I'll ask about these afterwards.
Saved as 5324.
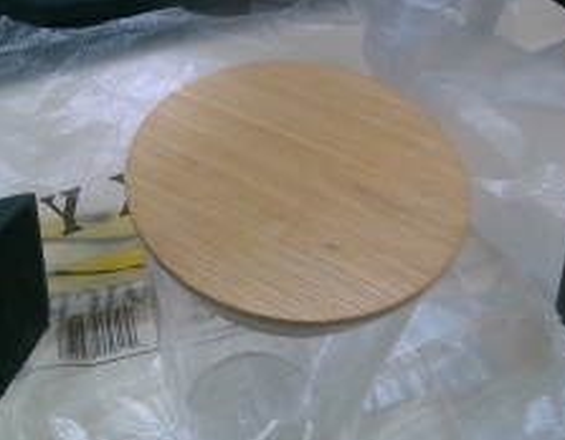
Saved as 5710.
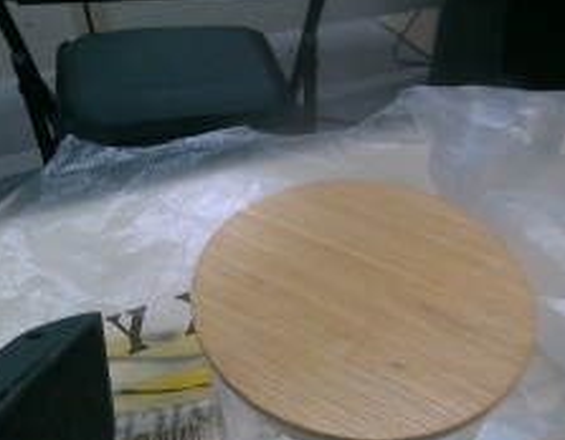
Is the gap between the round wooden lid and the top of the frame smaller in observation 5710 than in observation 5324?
no

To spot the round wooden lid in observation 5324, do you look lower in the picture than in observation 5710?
no

